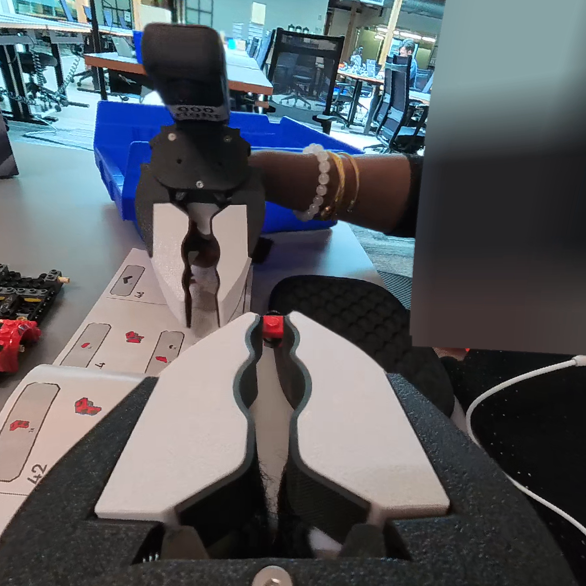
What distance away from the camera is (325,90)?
8.964ft

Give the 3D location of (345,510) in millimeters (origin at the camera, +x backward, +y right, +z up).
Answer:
(-62, 10, -40)

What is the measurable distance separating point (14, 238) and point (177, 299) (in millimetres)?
233

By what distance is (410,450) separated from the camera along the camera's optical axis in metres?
0.07

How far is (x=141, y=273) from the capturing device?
1.122ft

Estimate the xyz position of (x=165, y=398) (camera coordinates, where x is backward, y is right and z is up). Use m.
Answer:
(-0.084, -0.032, -0.026)

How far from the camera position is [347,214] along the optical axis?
15.64 inches

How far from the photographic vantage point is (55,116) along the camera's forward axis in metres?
3.73

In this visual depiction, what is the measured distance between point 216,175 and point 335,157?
0.452ft

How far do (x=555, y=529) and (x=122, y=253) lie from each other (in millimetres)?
403

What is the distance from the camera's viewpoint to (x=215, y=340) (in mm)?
108

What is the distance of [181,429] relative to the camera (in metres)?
0.07

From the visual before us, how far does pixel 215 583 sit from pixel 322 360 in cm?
6.2

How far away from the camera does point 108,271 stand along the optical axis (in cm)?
33.7

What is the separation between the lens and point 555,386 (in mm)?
219

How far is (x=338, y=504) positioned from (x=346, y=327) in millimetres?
232

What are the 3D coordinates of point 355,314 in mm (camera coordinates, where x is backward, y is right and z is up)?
(-310, 52, -20)
